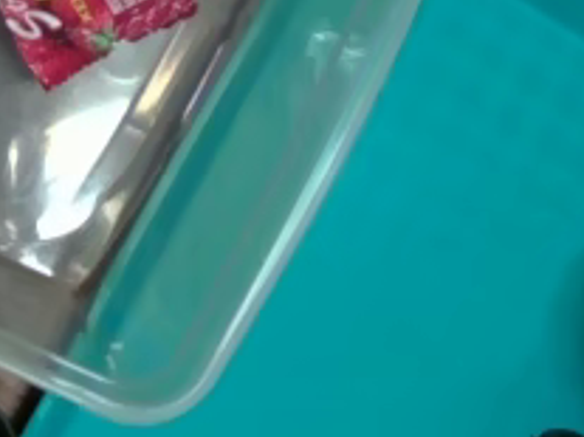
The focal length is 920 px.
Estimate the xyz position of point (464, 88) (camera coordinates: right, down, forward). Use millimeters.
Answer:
(61, -49, 359)

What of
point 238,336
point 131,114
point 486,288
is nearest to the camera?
point 238,336

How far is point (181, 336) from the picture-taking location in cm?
23.4

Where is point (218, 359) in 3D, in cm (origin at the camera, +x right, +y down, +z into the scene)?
(-1.8, 3.2, 21.7)

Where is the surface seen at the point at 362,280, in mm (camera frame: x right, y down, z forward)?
(24, 22, 354)

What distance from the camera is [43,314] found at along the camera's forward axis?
307mm

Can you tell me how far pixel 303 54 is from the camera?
27.5cm

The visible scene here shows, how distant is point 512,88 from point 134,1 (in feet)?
0.51

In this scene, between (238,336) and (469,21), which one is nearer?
(238,336)

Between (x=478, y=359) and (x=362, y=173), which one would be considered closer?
(x=362, y=173)

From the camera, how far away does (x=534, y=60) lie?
0.37 meters

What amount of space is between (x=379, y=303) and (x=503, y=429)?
0.07 m

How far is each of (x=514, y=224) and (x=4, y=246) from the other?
193mm

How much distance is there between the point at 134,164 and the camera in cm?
31.4

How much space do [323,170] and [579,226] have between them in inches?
7.46

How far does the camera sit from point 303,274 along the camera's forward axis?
1.132 feet

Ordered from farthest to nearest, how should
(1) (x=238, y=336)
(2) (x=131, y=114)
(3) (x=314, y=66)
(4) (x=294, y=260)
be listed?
(4) (x=294, y=260) > (2) (x=131, y=114) > (3) (x=314, y=66) > (1) (x=238, y=336)

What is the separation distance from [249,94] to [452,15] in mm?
91

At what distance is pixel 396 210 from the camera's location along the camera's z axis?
0.36 metres

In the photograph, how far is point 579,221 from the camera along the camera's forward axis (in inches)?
15.11

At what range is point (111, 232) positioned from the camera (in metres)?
0.31

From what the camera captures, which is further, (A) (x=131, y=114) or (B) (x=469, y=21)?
(B) (x=469, y=21)

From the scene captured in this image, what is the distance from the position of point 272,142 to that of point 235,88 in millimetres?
69
